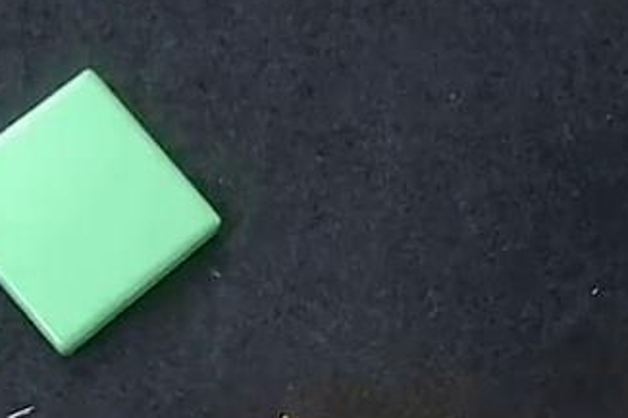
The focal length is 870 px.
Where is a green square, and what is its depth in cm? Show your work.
Position in the image: (72, 209)
Edge pixels: (6, 128), (145, 291)
Span in pixels = sqrt((145 - 6)**2 + (291 - 128)**2) = 214 px
Actual span ~ 3.4 cm
Distance from the camera = focal length * actual span / span in pixels = 870 * 3.4 / 214 = 13.8 cm
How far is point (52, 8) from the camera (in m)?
0.151
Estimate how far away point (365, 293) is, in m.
0.150
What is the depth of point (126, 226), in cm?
14.0
